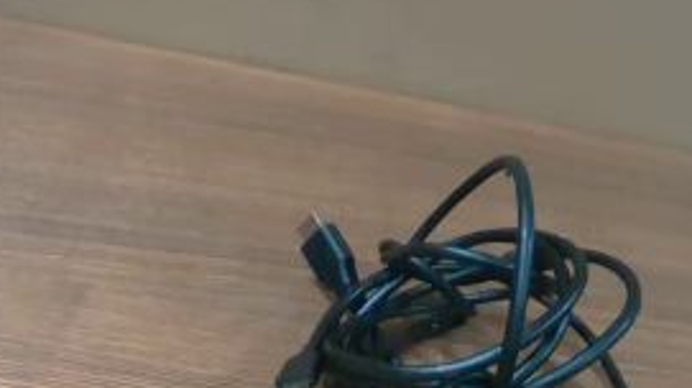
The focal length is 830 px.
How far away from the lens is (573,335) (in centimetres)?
41.0

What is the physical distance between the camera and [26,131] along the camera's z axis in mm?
471

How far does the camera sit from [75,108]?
19.91 inches

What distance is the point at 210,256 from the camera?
1.338 ft

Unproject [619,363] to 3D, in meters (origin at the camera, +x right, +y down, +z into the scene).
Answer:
(0.134, 0.083, 0.401)

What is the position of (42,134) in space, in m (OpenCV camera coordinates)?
(-0.172, -0.034, 0.475)

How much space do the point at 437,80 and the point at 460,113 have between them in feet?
0.108

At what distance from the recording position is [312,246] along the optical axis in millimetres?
404

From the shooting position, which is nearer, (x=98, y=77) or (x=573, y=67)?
(x=98, y=77)

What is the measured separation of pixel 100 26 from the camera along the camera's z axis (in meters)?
0.614

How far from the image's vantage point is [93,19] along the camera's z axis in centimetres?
61.2

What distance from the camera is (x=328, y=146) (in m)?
0.531

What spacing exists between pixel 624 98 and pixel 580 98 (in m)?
0.034

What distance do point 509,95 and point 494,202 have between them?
0.152 metres

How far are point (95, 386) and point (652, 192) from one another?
0.404m

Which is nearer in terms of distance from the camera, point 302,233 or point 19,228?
point 19,228

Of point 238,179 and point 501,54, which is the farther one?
point 501,54

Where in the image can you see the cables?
(471, 338)
